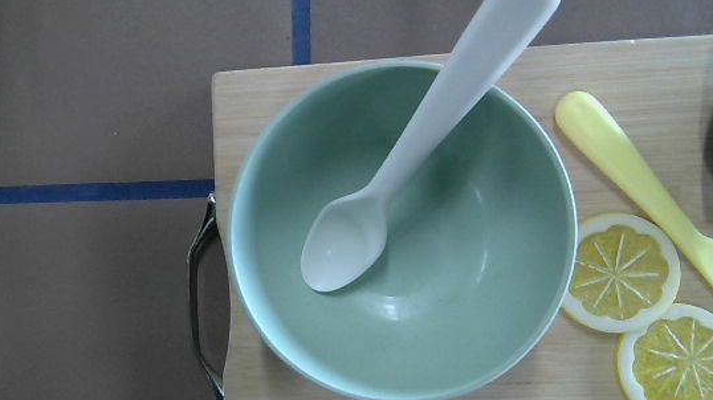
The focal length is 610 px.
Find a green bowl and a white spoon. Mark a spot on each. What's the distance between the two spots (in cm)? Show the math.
Green bowl: pixel (463, 293), depth ≈ 27.7 cm
White spoon: pixel (345, 244), depth ≈ 28.3 cm
Offset across the image ≈ 5.7 cm
Depth offset = 28.3 − 27.7 = 0.6 cm
Distance = √(offset across the image² + depth offset²) = √(5.7² + 0.6²) = 5.7 cm
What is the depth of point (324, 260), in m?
0.288
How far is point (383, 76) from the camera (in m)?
0.249
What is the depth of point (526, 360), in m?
0.309
